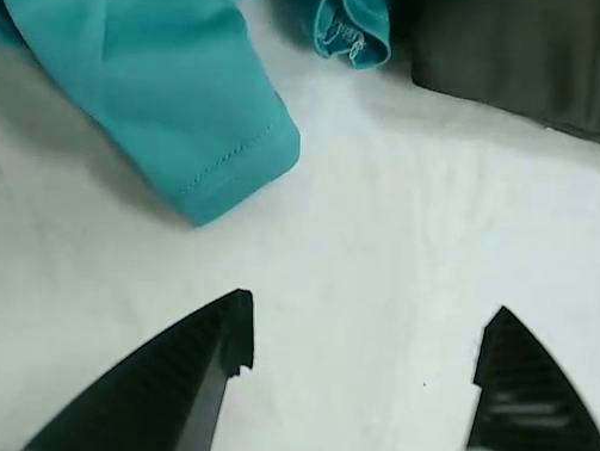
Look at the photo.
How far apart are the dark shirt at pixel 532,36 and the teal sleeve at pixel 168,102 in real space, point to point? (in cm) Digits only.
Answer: 12.2
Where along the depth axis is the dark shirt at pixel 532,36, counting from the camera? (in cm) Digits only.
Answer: 18.3
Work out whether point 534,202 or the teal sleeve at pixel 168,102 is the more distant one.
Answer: point 534,202
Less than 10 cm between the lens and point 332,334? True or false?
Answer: False.
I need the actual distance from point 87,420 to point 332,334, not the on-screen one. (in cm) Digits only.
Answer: 11.9
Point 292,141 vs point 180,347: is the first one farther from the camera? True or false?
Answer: True.
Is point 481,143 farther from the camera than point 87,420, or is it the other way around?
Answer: point 481,143
